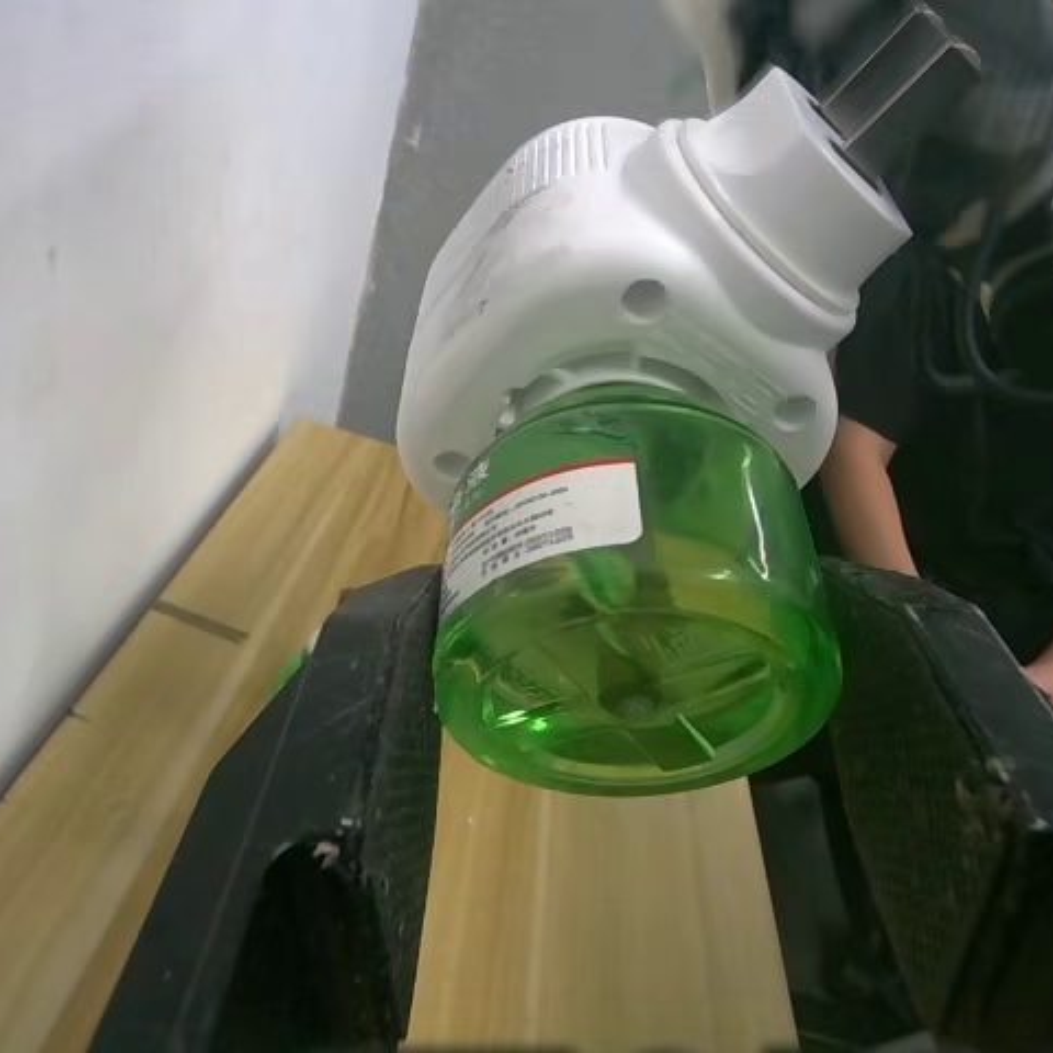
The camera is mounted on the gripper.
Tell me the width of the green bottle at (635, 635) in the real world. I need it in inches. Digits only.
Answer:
1.4
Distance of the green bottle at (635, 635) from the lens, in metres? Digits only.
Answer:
0.080
